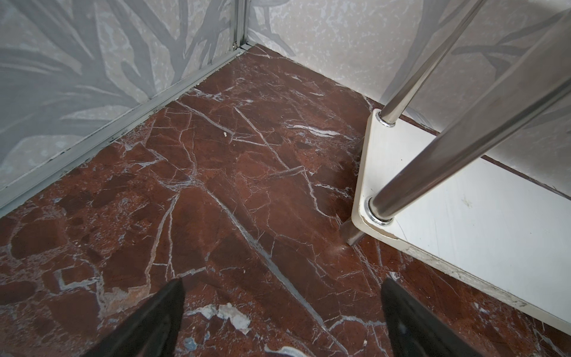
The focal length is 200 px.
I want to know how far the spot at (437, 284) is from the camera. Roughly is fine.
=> It's roughly 0.24 meters from the lens.
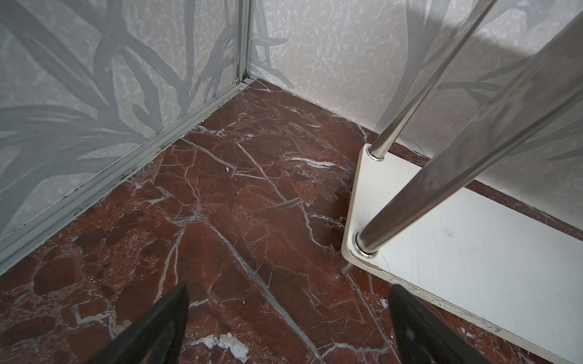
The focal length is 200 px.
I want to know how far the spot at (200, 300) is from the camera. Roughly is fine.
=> It's roughly 0.22 meters from the lens.
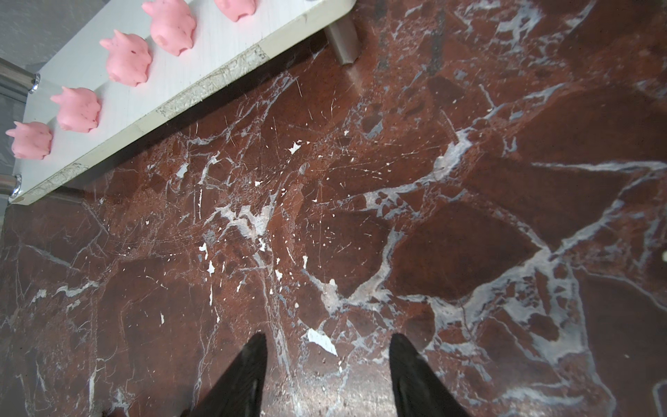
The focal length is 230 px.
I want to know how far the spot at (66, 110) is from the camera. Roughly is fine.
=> It's roughly 0.23 meters from the lens.
